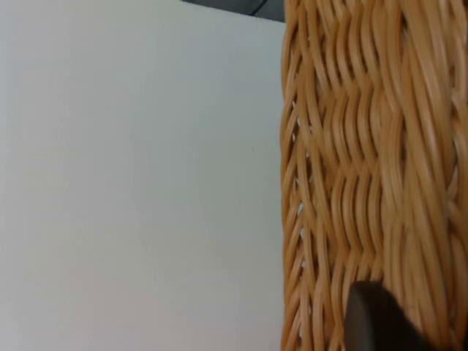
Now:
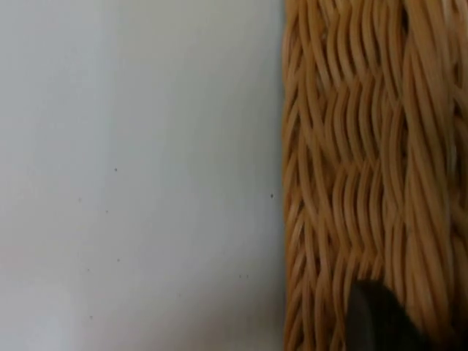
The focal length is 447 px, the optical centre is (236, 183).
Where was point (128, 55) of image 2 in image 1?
[234, 286]
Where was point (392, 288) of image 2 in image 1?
on the gripper
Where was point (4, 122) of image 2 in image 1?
[175, 333]
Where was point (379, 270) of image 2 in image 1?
moved
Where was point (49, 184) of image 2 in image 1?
out of view
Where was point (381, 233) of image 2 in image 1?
moved
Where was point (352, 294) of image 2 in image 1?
on the gripper
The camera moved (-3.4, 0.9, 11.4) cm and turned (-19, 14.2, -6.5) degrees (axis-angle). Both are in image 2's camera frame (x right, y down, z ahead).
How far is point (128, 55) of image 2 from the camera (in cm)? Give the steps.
Match in image 1: (234, 286)
Lens distortion: small
Without the rotation = (234, 286) rotated by (19, -14.2, 6.5) degrees = (118, 129)
Disparity in y = 129 - 55 = 74 px
Pixels from centre = 129 - 183 = -54 px
Depth = (focal length * move down - pixels from centre * move ahead) / disparity = (447 * 0.9 - (-54) * 11.4) / 74 = (402.3 - (-615.6)) / 74 = 1017.9 / 74 = 13.8 cm
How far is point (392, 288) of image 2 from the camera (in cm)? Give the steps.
Match in image 1: it moves with the camera, so can't triangulate
Depth by eye: about 11.0 cm
